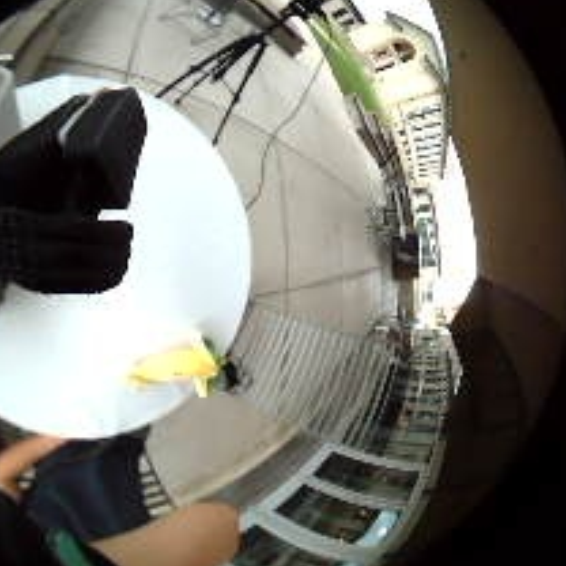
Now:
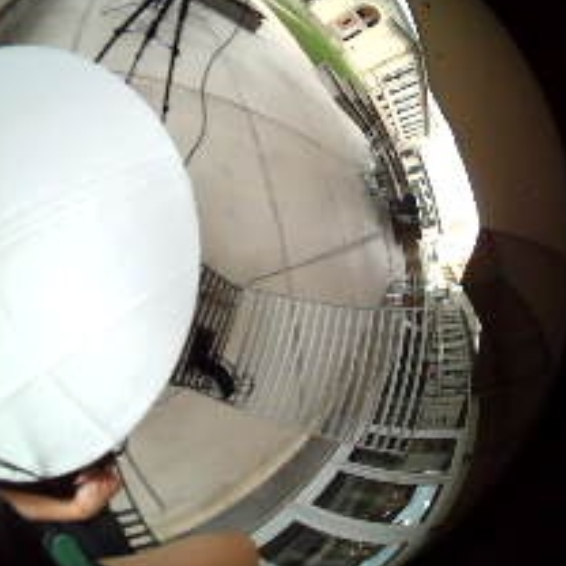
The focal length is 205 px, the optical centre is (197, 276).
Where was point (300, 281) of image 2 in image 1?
[298, 303]
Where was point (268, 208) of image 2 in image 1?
[280, 235]
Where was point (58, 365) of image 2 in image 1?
[164, 349]
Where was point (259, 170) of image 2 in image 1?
[278, 199]
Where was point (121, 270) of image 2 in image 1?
[207, 296]
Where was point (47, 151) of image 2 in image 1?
[169, 209]
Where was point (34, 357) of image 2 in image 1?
[151, 344]
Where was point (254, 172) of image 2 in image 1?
[273, 201]
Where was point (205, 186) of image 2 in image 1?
hidden
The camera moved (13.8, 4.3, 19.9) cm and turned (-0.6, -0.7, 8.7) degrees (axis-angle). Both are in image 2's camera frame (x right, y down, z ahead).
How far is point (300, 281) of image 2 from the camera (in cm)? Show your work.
Match in image 1: (298, 303)
Lens distortion: too large to triangulate
Depth ≈ 167.7 cm
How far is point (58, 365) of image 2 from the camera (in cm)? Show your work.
Match in image 1: (164, 349)
Lens distortion: too large to triangulate
Depth ≈ 21.8 cm
